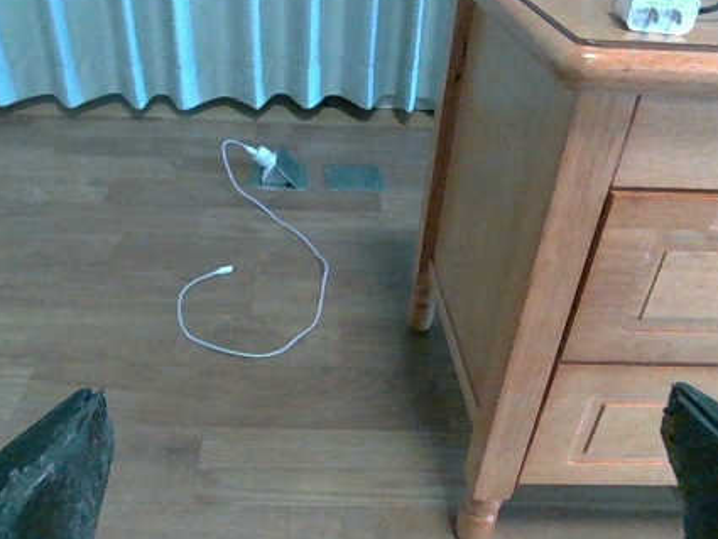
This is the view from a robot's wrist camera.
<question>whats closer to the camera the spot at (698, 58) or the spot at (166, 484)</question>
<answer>the spot at (698, 58)</answer>
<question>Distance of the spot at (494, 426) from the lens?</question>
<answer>58.4 centimetres</answer>
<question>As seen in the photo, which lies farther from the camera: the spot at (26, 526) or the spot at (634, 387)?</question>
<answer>the spot at (634, 387)</answer>
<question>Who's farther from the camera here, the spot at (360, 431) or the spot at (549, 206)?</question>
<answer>the spot at (360, 431)</answer>
